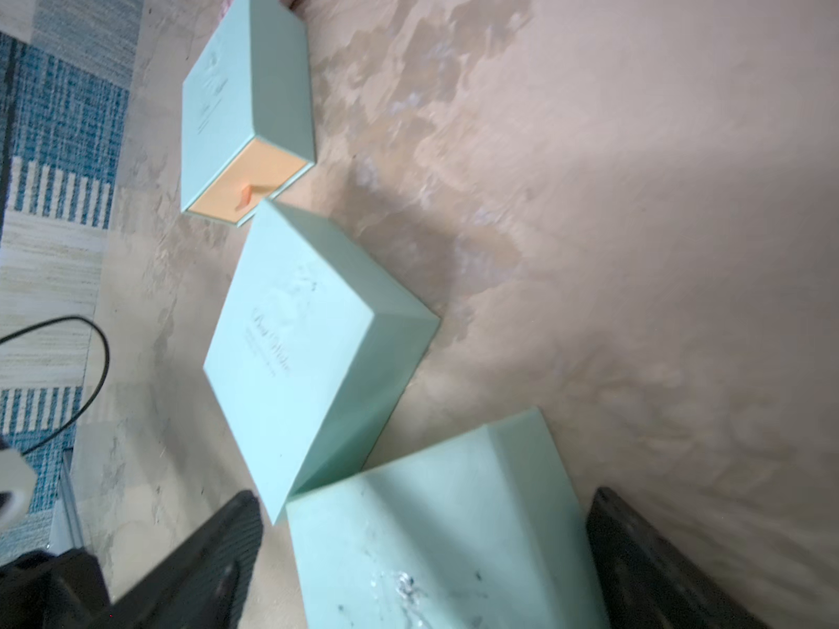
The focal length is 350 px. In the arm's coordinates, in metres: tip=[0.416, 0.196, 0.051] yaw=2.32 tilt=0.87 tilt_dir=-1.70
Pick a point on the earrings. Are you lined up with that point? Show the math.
Earrings: at (404, 585)
Going straight down, the gripper lands at: (423, 513)
Gap right in the picture ~ -0.006 m
Gap up in the picture ~ -0.018 m
Picture right, in the arm's axes = (cos(yaw), sin(yaw)) = (cos(2.32), sin(2.32)) = (-0.681, 0.732)
Picture up, in the arm's axes = (-sin(yaw), cos(yaw)) = (-0.732, -0.681)
Move = gap right * picture right + gap up * picture up = -0.006 * (-0.681, 0.732) + (-0.018) * (-0.732, -0.681) = (0.017, 0.008) m
Goal = tip + move = (0.416, 0.196) + (0.017, 0.008) = (0.433, 0.204) m
Length of the move = sqrt(0.017**2 + 0.008**2) = 0.019 m
Lined up (within 0.02 m)? 0.019 < 0.02, so yes
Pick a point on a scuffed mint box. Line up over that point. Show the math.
Scuffed mint box: at (468, 517)
Going straight down, the gripper lands at: (423, 513)
Gap right in the picture ~ 0.015 m
Gap up in the picture ~ 0.003 m
Picture right, in the arm's axes = (cos(yaw), sin(yaw)) = (cos(2.32), sin(2.32)) = (-0.681, 0.732)
Picture up, in the arm's axes = (-sin(yaw), cos(yaw)) = (-0.732, -0.681)
Move = gap right * picture right + gap up * picture up = 0.015 * (-0.681, 0.732) + 0.003 * (-0.732, -0.681) = (-0.012, 0.009) m
Goal = tip + move = (0.416, 0.196) + (-0.012, 0.009) = (0.404, 0.205) m
Length of the move = sqrt((-0.012)**2 + 0.009**2) = 0.015 m
Lined up to begin with (within 0.02 m)? 0.015 < 0.02, so yes
